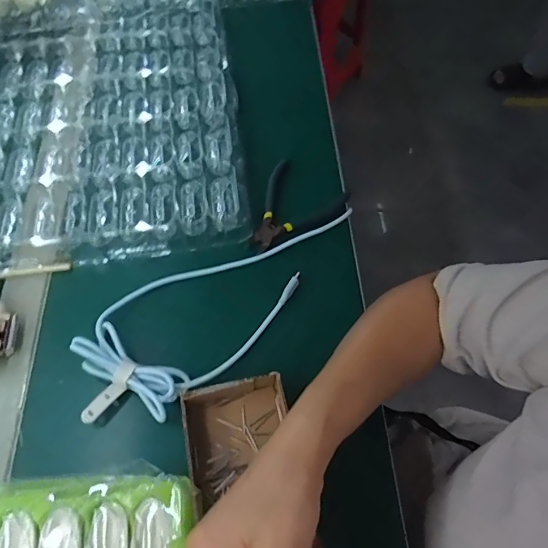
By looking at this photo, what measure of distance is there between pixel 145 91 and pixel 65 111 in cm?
9.7

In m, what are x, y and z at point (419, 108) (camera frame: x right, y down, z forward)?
(0.528, -0.598, 1.545)

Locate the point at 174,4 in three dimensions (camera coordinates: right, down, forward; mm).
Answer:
(-131, -356, 564)

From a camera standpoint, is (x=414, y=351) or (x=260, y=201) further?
(x=260, y=201)

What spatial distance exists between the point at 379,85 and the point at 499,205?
0.611 metres

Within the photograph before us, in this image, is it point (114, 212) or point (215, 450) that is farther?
point (114, 212)

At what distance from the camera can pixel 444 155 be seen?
1.575 m

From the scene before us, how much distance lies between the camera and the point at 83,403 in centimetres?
37.2

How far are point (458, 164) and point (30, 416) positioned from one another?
1.589 meters

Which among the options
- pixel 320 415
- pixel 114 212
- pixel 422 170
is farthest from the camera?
pixel 422 170

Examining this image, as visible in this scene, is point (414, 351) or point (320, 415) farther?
point (414, 351)

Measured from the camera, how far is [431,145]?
1.565 meters

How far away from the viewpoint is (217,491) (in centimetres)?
32.5

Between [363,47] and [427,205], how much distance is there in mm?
614

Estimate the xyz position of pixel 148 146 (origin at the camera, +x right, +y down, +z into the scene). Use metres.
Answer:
(-0.143, -0.146, 0.487)

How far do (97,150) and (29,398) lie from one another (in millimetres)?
273

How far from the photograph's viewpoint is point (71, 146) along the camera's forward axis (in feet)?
1.574

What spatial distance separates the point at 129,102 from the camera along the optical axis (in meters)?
0.516

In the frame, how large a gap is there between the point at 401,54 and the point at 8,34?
1.215 metres

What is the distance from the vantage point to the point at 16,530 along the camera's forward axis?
29.4 centimetres

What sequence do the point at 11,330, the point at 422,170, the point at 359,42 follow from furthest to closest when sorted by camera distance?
1. the point at 422,170
2. the point at 359,42
3. the point at 11,330

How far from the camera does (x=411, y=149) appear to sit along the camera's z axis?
1566 millimetres

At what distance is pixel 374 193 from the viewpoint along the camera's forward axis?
1.702 meters
